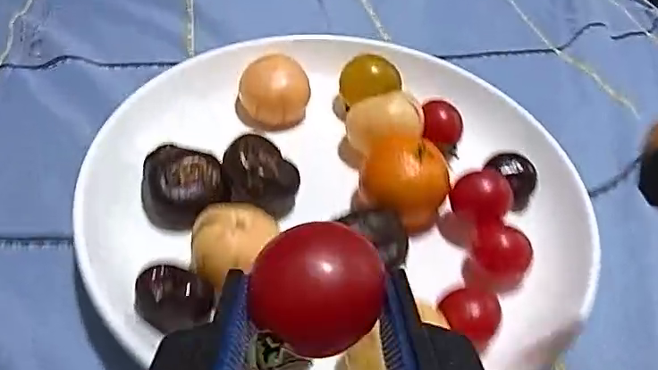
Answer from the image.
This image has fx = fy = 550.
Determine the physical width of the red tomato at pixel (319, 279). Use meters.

0.029

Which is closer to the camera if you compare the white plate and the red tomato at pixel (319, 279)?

red tomato

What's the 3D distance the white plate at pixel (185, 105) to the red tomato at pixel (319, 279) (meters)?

0.222

